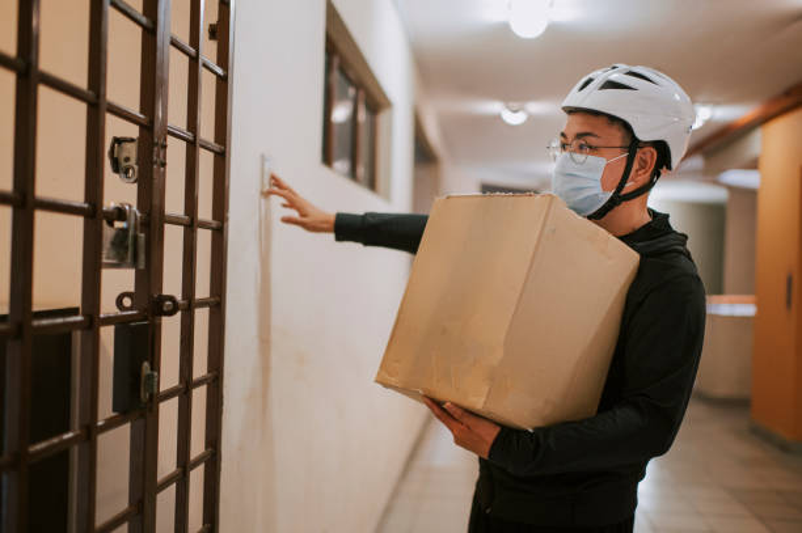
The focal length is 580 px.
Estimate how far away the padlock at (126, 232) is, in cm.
78.0
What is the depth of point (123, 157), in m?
0.821
